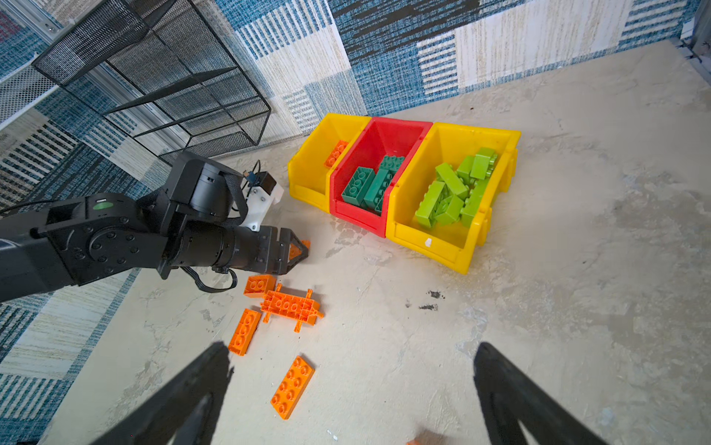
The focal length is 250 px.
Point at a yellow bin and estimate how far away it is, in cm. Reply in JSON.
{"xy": [438, 246], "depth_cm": 32.2}
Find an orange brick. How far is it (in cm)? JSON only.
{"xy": [292, 386], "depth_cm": 33.6}
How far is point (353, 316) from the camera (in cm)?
36.3
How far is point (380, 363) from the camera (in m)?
0.318
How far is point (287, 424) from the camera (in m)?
0.324
